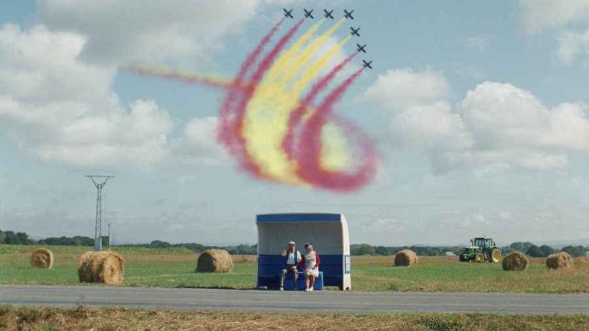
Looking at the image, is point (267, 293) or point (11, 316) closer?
point (11, 316)

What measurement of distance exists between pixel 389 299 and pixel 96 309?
7499 mm

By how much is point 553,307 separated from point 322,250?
1003 cm

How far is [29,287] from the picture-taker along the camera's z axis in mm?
19859

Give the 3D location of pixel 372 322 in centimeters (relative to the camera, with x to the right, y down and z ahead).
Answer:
(144, 292, 1129)

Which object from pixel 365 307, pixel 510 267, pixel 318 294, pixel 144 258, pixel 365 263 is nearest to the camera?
pixel 365 307

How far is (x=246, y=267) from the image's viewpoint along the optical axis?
1839 inches

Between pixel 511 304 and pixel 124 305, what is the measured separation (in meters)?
9.16

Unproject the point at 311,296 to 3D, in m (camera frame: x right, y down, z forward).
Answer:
(0.47, 3.69, 17.22)

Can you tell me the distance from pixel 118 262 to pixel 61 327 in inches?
585

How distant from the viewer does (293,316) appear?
39.2ft

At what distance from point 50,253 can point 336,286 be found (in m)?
29.2

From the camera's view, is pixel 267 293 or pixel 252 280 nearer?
pixel 267 293

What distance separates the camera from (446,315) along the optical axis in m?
11.9

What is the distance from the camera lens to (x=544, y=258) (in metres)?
72.5

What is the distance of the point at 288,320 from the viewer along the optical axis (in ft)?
38.0

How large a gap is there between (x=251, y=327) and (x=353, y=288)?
1088 centimetres

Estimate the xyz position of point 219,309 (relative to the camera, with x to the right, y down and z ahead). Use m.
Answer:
(-1.64, 3.14, 13.30)

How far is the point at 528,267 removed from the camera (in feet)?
147

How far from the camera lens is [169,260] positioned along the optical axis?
64.3 meters

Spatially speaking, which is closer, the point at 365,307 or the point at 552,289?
the point at 365,307

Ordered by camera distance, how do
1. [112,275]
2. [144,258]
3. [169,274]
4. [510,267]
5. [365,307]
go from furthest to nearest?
1. [144,258]
2. [510,267]
3. [169,274]
4. [112,275]
5. [365,307]

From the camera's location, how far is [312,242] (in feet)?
75.7
